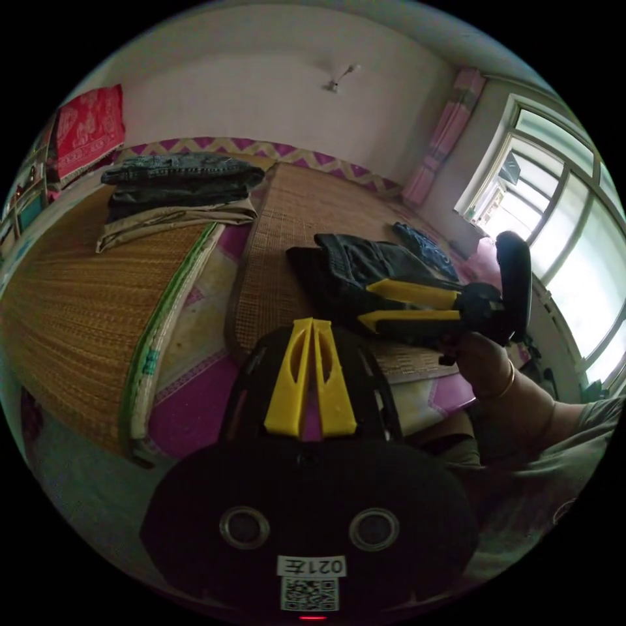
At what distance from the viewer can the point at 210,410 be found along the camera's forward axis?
214 millimetres

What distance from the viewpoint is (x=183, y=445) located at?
0.562 ft

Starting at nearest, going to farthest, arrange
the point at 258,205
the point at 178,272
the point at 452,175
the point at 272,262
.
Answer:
the point at 178,272 → the point at 272,262 → the point at 258,205 → the point at 452,175

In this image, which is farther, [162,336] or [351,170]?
[351,170]

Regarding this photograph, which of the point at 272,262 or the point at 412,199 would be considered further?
the point at 412,199

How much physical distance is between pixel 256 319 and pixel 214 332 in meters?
0.078

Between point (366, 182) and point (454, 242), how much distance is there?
4.633 feet

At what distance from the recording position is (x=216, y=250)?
1.363 feet

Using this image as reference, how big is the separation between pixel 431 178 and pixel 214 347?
282.4 cm

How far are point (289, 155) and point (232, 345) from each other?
2486 mm

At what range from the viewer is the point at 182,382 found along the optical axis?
0.220 metres

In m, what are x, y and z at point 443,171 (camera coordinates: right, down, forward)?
(1.594, -1.833, 1.548)

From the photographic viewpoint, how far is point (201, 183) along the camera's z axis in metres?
0.362

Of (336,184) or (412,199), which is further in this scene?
(412,199)

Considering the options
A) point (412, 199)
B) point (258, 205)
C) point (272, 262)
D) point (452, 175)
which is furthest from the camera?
point (412, 199)

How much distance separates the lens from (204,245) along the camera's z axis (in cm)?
38.2

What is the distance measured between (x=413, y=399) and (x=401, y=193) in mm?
2730

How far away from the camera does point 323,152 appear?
1738 mm

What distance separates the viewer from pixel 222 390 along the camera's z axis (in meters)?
0.236

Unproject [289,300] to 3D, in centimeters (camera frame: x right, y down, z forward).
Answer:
(-5.5, -3.2, 36.7)

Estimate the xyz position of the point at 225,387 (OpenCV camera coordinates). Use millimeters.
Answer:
(-134, 104, 240)

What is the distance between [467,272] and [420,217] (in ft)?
4.290

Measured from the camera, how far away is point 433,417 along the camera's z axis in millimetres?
311
